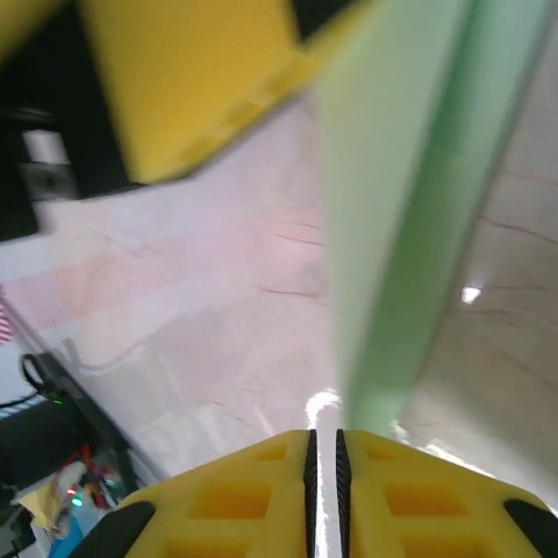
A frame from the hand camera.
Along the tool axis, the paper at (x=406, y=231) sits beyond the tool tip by 21 mm.
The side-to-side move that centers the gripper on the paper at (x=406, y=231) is 16 mm right.
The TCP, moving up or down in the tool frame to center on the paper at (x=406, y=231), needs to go 40 mm up.
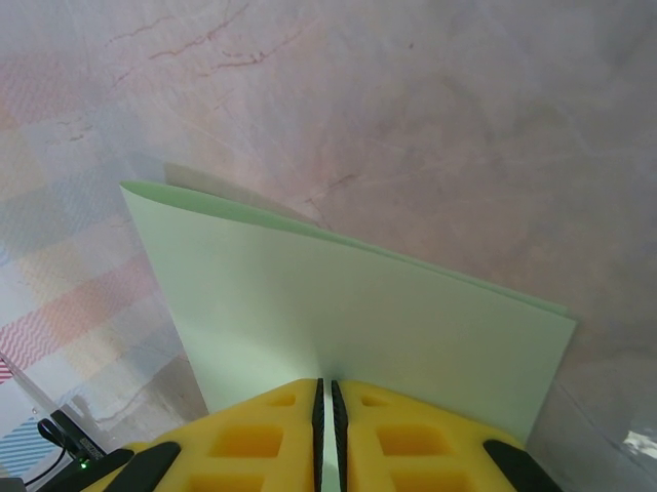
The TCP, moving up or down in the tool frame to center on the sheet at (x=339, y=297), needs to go 31 mm up.
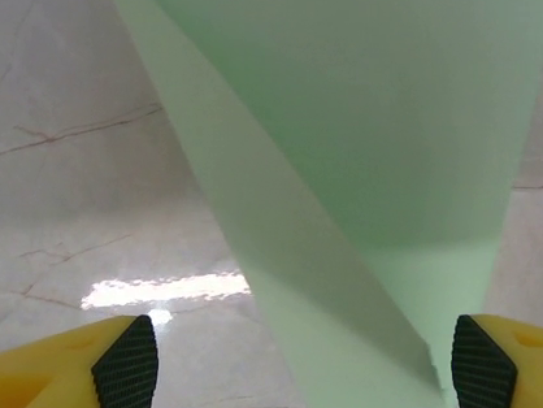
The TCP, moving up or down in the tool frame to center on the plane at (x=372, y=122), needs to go 24 mm up.
